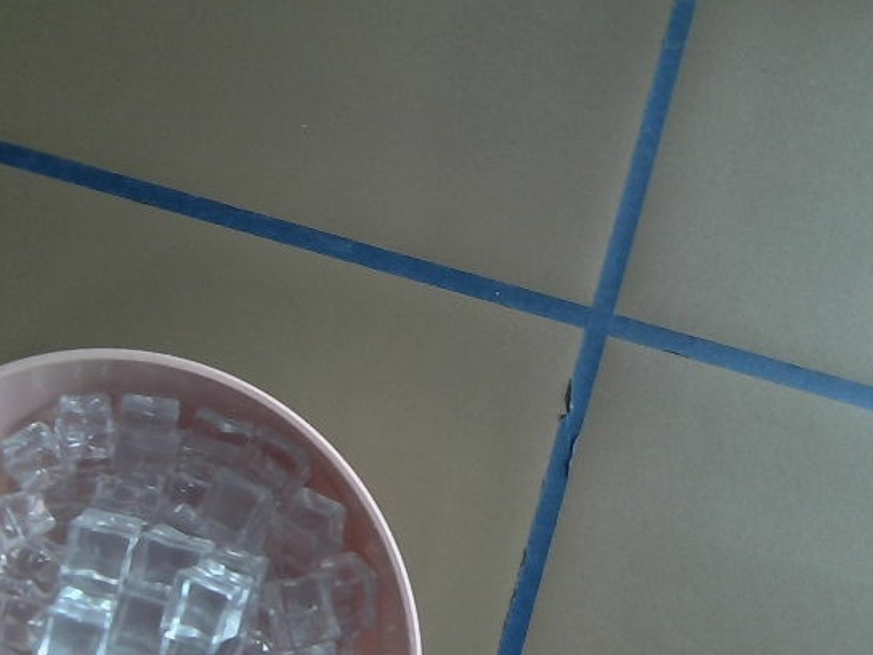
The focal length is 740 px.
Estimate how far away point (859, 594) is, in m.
0.33
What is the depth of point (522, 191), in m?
0.34
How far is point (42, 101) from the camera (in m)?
0.34
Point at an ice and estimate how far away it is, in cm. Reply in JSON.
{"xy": [31, 455], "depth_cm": 27.9}
